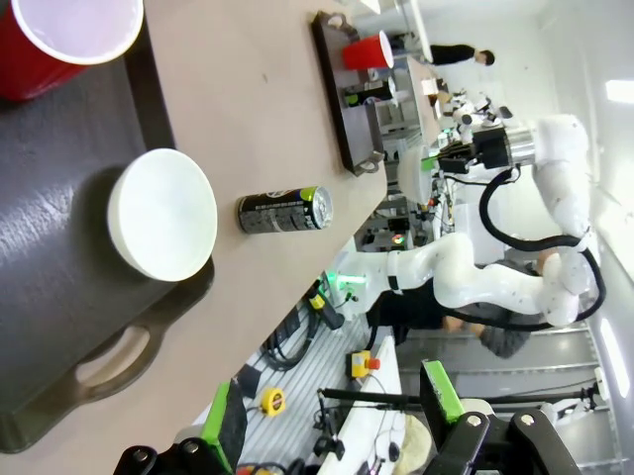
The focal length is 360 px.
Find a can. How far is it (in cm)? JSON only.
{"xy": [285, 211], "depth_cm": 41.3}
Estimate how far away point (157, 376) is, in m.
0.352
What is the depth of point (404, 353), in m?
2.694
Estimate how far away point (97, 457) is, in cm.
26.0
